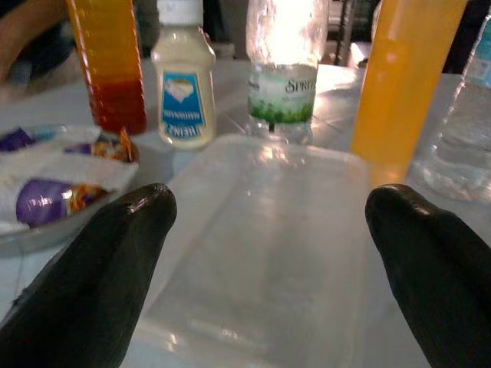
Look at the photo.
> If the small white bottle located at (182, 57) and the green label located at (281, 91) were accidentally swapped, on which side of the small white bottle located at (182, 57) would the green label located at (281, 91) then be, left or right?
left
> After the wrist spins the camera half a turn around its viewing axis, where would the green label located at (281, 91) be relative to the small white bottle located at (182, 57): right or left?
left
